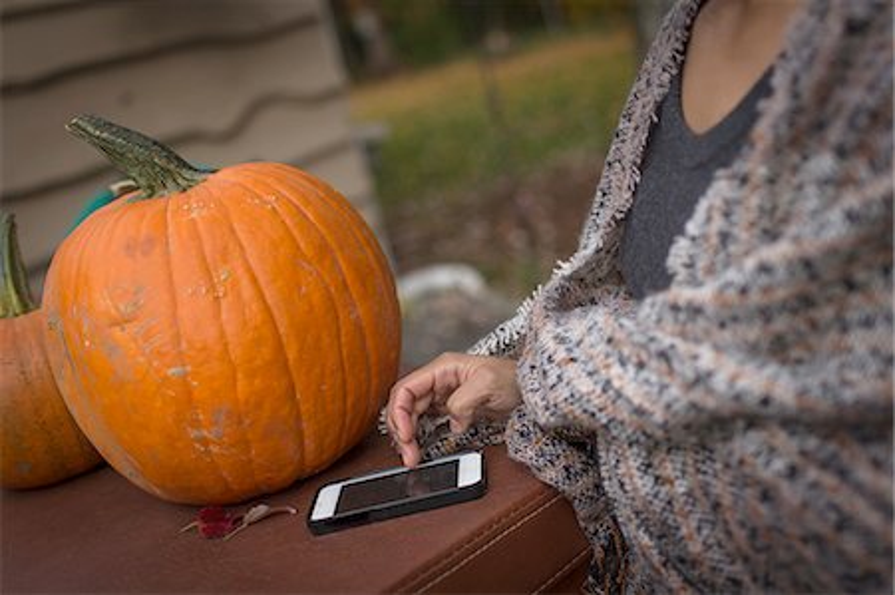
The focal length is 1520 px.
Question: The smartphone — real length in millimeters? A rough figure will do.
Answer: 118mm

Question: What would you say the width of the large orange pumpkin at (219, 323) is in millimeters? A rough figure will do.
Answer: 232mm

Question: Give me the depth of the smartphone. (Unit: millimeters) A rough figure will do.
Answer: 994mm

